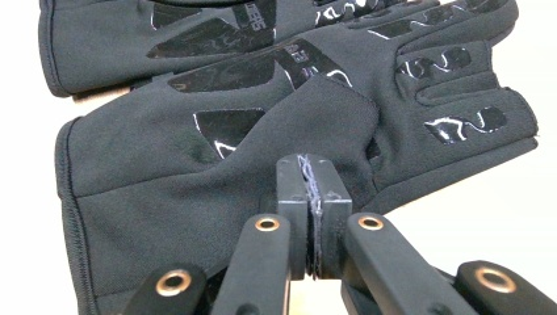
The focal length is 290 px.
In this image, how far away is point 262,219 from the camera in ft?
0.235

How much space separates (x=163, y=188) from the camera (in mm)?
137

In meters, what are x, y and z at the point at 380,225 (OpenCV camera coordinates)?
(0.025, 0.016, 0.069)

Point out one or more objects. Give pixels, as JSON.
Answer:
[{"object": "stitched cuff", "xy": [70, 197]}, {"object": "glossy black patches", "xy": [226, 124]}]

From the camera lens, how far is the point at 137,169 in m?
0.137

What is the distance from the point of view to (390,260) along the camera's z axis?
5.7cm

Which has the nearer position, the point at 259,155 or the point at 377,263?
the point at 377,263

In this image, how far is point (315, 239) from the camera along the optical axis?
7.8 centimetres

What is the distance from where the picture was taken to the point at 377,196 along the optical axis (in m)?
0.157

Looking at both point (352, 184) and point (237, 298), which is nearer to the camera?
point (237, 298)

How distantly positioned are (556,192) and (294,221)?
0.565 ft

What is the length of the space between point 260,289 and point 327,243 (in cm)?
3.2

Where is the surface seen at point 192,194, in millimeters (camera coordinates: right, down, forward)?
(-42, 18, 140)

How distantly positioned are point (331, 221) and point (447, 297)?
32mm

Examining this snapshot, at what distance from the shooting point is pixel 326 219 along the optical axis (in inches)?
2.97

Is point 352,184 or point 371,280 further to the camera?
point 352,184

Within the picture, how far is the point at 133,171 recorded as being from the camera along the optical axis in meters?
0.137
